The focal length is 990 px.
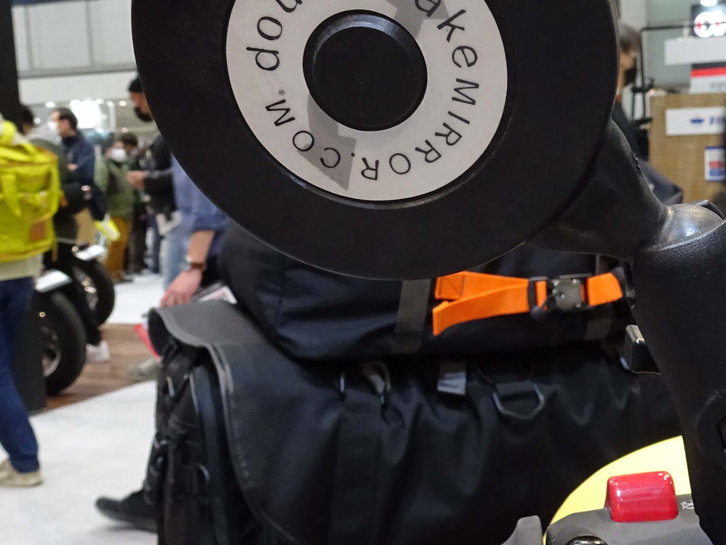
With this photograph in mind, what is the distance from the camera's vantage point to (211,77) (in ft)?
1.22

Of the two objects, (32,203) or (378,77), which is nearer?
(378,77)

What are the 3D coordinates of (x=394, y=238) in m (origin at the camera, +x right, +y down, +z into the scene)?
(0.01, -0.01, 0.38)

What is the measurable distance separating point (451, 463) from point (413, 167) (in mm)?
746

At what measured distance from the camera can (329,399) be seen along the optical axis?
109 cm

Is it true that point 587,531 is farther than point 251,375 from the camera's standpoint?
No

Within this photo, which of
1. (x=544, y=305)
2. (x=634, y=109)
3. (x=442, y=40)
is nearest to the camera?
(x=442, y=40)

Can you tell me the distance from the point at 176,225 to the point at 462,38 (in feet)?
9.89

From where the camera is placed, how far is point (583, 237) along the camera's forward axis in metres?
0.39

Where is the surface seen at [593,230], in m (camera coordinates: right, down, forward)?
(0.09, -0.02, 0.39)

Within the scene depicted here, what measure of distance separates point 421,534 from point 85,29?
1409cm

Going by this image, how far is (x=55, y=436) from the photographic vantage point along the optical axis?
148 inches

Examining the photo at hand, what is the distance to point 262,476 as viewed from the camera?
105 centimetres

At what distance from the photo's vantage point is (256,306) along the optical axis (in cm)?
113

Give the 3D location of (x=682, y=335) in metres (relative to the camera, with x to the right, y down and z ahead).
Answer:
(0.13, 0.03, 0.39)

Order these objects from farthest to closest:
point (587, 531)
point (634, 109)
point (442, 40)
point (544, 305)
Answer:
1. point (634, 109)
2. point (544, 305)
3. point (587, 531)
4. point (442, 40)

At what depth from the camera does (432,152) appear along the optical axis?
36 centimetres

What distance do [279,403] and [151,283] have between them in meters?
7.78

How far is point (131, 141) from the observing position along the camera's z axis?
415 inches

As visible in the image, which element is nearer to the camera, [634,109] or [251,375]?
[251,375]

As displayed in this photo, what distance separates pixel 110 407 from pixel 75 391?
1.35 ft

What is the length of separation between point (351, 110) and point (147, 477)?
951 mm

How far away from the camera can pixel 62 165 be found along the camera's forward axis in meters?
4.97
